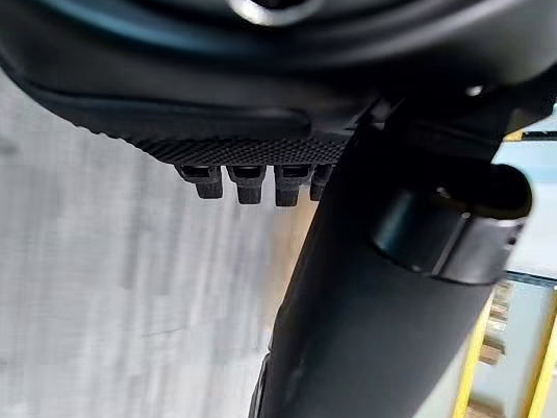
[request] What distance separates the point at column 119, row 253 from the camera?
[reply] 660 mm
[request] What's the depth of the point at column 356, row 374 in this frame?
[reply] 65 mm
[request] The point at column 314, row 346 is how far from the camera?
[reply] 66 mm
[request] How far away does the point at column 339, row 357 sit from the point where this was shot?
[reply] 65 mm
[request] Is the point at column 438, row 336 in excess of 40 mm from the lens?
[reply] yes
